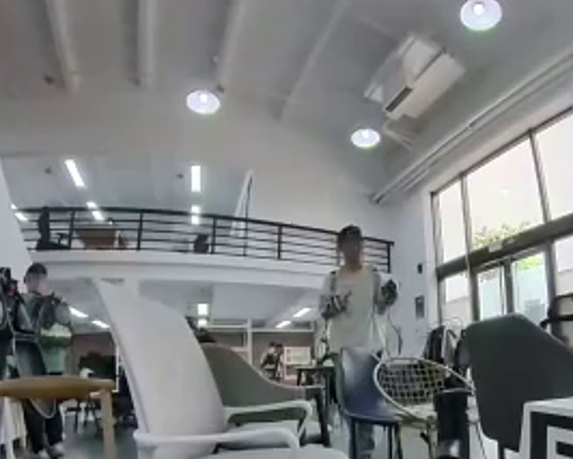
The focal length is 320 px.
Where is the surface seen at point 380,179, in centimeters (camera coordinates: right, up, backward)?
(199.5, 116.3, -736.3)

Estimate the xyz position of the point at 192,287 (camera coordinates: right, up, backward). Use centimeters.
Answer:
(-170.6, -97.3, -608.3)

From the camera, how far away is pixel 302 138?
278.95 inches

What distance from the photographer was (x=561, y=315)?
1401 millimetres

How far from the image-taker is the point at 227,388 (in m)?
0.964

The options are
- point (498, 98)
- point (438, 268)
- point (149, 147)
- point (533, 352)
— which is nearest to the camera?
point (533, 352)

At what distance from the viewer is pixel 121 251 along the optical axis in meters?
5.738

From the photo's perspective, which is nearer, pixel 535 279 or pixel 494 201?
pixel 535 279

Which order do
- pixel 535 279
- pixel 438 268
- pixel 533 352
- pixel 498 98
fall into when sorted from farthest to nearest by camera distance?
1. pixel 438 268
2. pixel 498 98
3. pixel 535 279
4. pixel 533 352

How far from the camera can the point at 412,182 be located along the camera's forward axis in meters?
6.425

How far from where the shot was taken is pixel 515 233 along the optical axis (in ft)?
13.760

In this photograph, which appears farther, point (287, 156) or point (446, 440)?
point (287, 156)

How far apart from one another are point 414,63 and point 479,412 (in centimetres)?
518.8

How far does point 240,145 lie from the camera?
6.788 m

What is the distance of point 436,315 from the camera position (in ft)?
17.762

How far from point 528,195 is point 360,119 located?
359.5 centimetres

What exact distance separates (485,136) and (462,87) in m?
1.083

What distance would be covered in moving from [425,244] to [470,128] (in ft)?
7.331

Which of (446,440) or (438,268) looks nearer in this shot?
(446,440)

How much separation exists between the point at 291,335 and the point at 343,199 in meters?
3.017

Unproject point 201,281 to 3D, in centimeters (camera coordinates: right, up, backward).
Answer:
(-149.0, -83.8, -589.2)

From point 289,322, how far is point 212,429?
6668 millimetres

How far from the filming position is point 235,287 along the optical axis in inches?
241.53
